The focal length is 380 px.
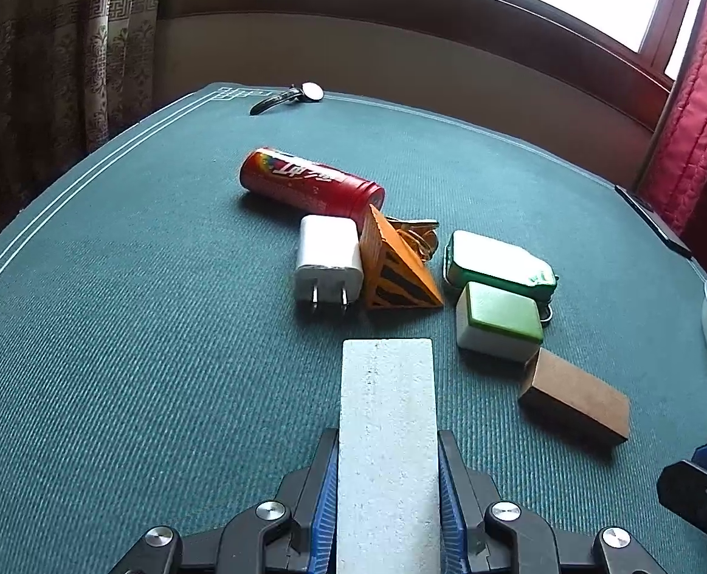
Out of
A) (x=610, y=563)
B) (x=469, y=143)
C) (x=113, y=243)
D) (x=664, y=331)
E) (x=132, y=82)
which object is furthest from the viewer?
(x=132, y=82)

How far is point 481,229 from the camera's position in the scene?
25.6 cm

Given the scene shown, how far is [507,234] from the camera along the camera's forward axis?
260 millimetres

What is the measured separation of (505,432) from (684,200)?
61.6 centimetres

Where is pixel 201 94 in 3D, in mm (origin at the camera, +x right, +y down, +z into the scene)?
(-213, -274, 444)

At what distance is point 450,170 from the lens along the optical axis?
0.33 metres

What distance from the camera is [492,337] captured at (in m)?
0.16

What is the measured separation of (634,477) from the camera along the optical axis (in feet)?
0.41

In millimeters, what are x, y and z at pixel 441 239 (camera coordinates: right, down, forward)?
(56, -31, 234)

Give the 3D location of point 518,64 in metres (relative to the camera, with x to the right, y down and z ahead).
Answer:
(0.290, -0.430, 0.563)

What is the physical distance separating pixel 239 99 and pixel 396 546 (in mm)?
497

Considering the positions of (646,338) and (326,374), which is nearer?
(326,374)

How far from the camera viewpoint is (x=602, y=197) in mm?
424

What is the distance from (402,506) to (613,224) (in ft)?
1.36

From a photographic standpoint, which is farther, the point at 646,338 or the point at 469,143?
the point at 469,143

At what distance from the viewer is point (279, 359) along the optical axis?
14.9 centimetres

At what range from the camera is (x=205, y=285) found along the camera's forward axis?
175 millimetres

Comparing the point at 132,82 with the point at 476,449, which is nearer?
the point at 476,449

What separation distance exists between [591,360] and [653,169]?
0.62m

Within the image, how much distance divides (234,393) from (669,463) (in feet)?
0.74

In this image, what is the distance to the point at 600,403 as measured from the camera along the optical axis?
140 millimetres

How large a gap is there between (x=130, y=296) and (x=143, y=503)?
0.10 meters

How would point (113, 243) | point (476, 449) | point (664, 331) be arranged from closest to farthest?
1. point (476, 449)
2. point (113, 243)
3. point (664, 331)
